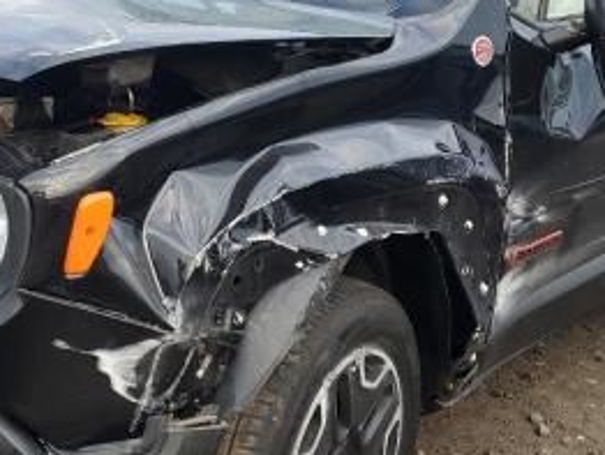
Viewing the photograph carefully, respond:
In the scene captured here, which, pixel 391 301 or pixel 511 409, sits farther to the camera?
pixel 511 409

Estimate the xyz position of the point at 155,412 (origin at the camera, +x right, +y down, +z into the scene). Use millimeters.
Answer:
(-258, 325, 2030)

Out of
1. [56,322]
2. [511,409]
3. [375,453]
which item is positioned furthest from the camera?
[511,409]

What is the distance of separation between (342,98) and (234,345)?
58 centimetres

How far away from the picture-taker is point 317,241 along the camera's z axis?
2.26m

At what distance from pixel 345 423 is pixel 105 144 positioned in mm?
951

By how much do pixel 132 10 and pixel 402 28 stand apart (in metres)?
0.67

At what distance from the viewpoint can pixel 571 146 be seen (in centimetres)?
320

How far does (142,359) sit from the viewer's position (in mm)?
1971

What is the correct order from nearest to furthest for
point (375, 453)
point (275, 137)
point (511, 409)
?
point (275, 137) < point (375, 453) < point (511, 409)

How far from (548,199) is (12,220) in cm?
172

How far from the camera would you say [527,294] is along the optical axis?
10.6 ft

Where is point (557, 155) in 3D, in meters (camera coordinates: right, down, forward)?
(0.66, -0.19, 3.15)

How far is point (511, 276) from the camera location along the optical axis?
3.10 metres

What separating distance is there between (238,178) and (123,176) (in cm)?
27

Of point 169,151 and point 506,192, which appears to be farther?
point 506,192

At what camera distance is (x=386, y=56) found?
2535 millimetres

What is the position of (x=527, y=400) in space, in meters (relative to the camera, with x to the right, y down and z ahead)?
(0.75, 0.58, 4.02)

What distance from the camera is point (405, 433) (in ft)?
9.15

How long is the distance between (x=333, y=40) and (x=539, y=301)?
1.21 meters

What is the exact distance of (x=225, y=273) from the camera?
2058 mm

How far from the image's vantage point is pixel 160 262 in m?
1.97

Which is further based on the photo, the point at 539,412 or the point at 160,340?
the point at 539,412
